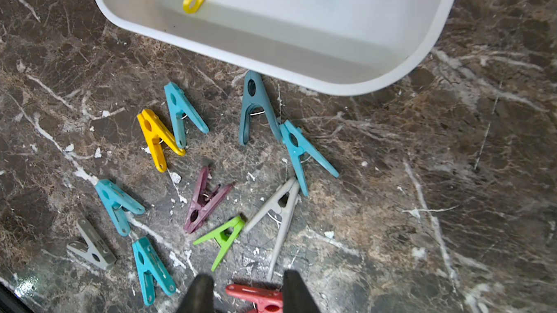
**Is the grey clothespin at 92,250 lost if only the left half of the frame is kept?
A. no
B. yes**
A

**Which border of the image, right or left, is nearer to the yellow clothespin at 155,130?
A. right
B. left**
B

**If sunlight bounced off a mirror at the grey clothespin at 92,250 and landed on the green clothespin at 235,225, which way in the frame would the reflected light travel, right or left?
A. left
B. right**
B

**If a printer prints this photo starting from its top edge, which of the yellow clothespin at 155,130 or the grey clothespin at 92,250 gets printed first?
A. the grey clothespin
B. the yellow clothespin**
B

**Is the right half of the image free of the yellow clothespin at 155,130?
A. yes
B. no**
A

